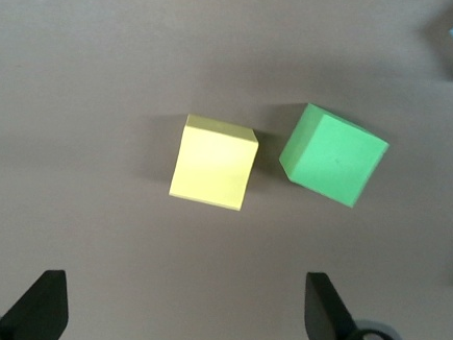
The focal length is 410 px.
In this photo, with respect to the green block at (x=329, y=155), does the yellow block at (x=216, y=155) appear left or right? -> left
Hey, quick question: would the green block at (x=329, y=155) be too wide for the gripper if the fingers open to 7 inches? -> no
